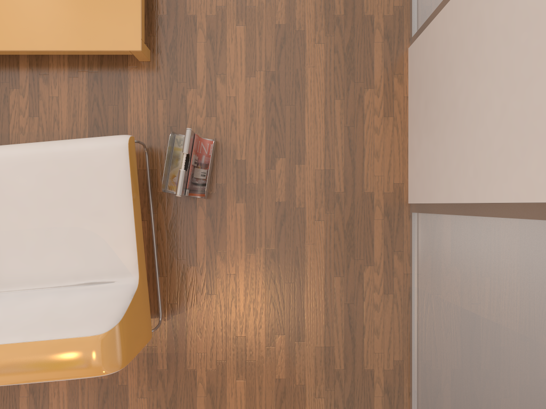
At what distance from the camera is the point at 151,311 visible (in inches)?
83.9

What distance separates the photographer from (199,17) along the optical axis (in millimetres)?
2131

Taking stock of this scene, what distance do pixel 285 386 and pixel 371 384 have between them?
1.28ft

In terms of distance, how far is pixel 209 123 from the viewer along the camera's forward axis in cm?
213

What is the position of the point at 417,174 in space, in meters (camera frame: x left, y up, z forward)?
(-0.61, 0.13, 1.99)

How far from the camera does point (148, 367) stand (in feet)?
7.00

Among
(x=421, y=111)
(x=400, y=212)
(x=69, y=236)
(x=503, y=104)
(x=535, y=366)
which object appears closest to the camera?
(x=535, y=366)

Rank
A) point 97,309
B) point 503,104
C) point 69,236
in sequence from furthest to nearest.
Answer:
point 69,236 → point 97,309 → point 503,104

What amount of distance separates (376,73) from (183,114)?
0.89 metres

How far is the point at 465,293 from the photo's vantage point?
155 centimetres

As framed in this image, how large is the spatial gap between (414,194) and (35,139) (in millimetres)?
1702

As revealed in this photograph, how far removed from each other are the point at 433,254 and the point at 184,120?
3.97 ft

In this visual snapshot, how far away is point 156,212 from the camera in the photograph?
213cm

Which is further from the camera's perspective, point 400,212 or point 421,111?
point 400,212

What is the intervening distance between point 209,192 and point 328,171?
54cm

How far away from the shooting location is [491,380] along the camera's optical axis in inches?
53.5

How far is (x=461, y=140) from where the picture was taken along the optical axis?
60.3 inches

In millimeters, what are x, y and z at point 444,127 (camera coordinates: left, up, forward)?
(-610, 276, 1684)

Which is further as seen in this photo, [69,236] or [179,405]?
[179,405]

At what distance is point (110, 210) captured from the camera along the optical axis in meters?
1.78

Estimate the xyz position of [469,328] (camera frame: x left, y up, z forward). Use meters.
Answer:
(-0.63, -0.40, 1.51)

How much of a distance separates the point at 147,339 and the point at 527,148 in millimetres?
1435
